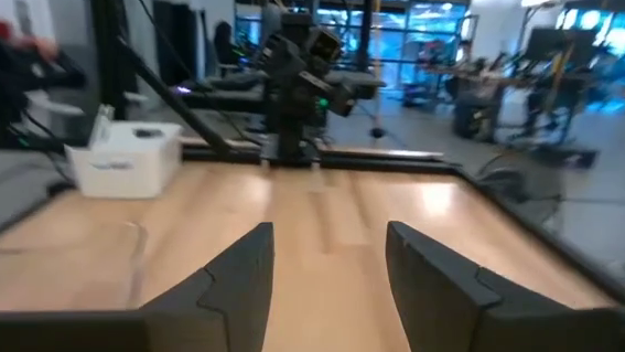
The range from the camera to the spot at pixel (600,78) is 451 centimetres.
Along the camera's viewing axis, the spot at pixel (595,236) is 252 centimetres out.
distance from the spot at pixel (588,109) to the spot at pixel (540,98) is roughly 75 centimetres
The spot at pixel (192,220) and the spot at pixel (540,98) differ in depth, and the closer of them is the spot at pixel (192,220).
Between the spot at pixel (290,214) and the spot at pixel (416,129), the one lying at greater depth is the spot at pixel (416,129).
